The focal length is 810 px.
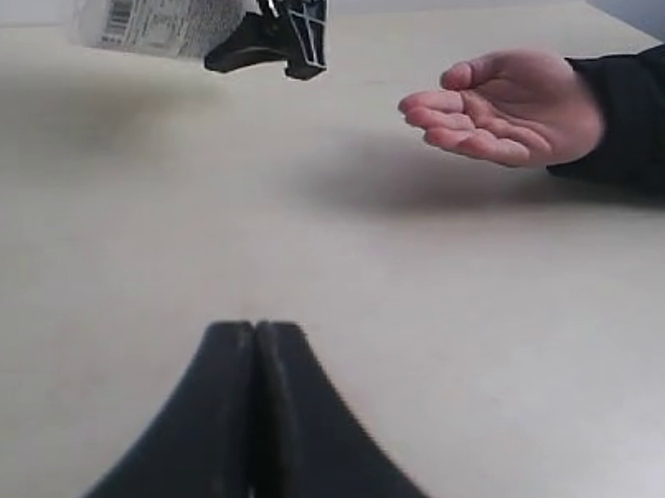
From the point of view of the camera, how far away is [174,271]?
1.455ft

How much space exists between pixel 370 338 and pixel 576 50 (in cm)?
59.0

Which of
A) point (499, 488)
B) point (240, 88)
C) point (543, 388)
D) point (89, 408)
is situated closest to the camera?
point (89, 408)

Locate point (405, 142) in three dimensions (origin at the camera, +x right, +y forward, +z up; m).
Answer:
(0.057, 0.636, 0.083)

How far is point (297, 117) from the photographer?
0.625 meters

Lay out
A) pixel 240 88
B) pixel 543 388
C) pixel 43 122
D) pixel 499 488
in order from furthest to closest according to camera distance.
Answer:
pixel 240 88, pixel 43 122, pixel 543 388, pixel 499 488

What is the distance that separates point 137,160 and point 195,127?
0.222 feet

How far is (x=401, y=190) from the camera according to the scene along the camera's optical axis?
0.578 metres

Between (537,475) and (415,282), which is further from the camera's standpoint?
(415,282)

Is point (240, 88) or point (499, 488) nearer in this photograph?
point (499, 488)

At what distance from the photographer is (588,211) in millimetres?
618

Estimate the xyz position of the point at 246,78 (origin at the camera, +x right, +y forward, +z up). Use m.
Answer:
(-0.071, 0.661, 0.141)

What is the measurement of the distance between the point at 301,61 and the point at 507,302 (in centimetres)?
19.0

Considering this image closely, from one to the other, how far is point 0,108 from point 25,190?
10.0 cm

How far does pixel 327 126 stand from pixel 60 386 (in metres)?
0.330

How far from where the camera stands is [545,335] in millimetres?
488

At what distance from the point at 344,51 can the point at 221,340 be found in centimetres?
67.7

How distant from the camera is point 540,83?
0.559 meters

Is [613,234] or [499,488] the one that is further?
[613,234]

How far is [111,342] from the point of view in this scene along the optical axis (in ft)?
1.283

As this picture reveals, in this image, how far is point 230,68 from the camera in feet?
1.680

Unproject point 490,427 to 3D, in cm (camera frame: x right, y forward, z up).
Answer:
(7.6, 41.7, -8.6)

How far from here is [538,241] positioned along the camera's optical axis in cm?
56.7
